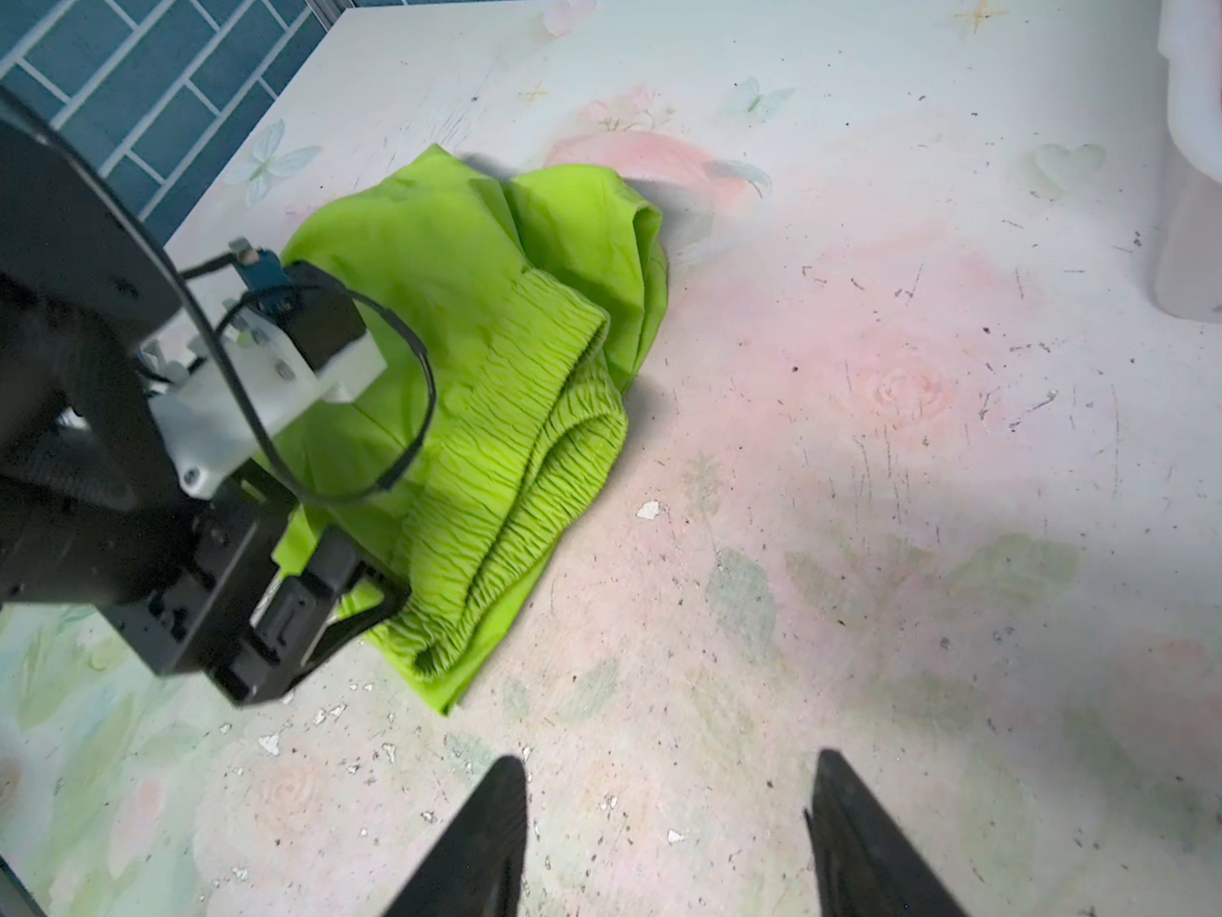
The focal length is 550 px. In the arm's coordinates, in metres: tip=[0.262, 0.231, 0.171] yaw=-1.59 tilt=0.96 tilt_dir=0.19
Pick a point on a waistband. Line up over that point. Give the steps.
Waistband: at (540, 428)
Spot straight below the gripper: (762, 765)
Error right in the image ≈ -0.090 m
Error up in the image ≈ 0.139 m
Image right, in the arm's axes = (cos(yaw), sin(yaw)) = (cos(-1.59), sin(-1.59)) = (-0.019, -1.000)
Image up, in the arm's axes = (-sin(yaw), cos(yaw)) = (1.000, -0.019)
Move = error right · image right + error up · image up = -0.090 · (-0.019, -1.000) + 0.139 · (1.000, -0.019) = (0.141, 0.087) m
New position = tip + move = (0.262, 0.231) + (0.141, 0.087) = (0.403, 0.318) m
Distance to move = √(0.141² + 0.087²) = 0.166 m
Lined up already (within 0.02 m)? 0.166 ≥ 0.02, so no
